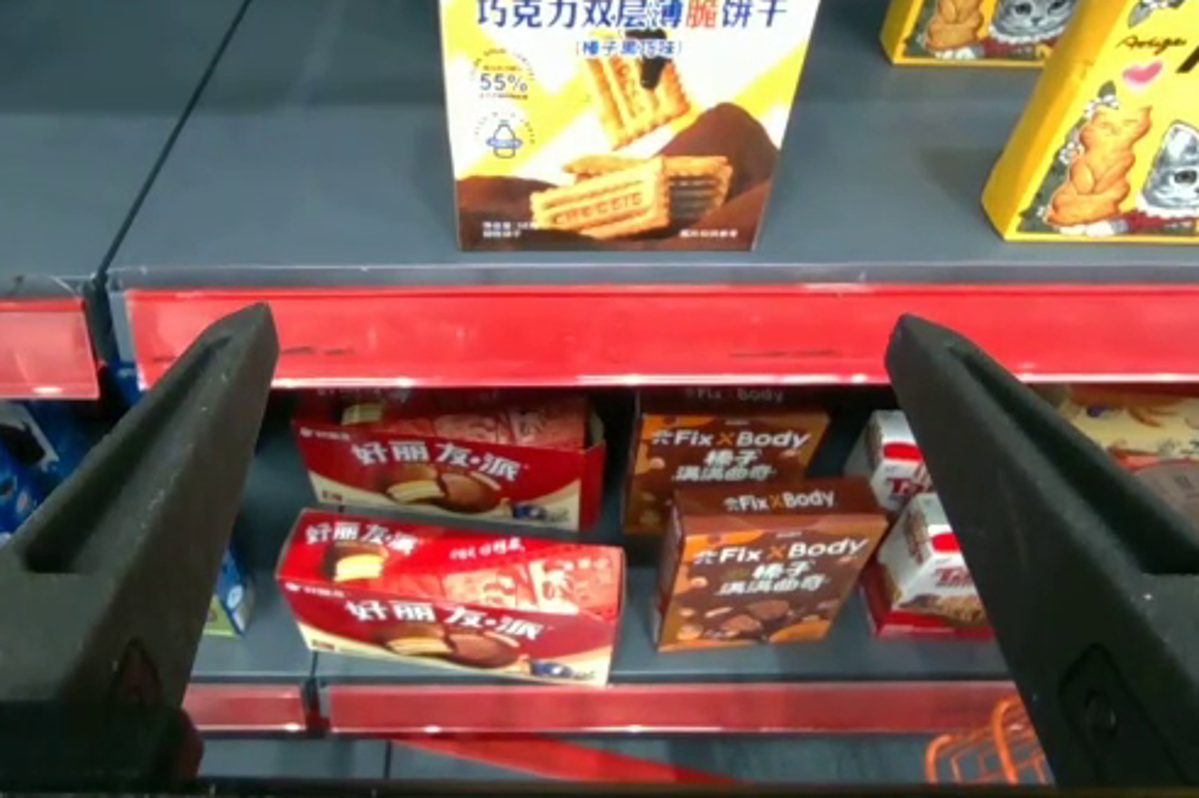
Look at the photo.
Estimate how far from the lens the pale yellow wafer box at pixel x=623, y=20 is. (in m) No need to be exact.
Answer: Approximately 0.23 m
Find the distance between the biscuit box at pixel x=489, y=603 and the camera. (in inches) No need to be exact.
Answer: Approximately 20 in
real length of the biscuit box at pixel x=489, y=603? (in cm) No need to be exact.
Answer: Approximately 22 cm
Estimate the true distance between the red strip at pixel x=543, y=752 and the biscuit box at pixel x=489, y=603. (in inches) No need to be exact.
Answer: Approximately 7 in
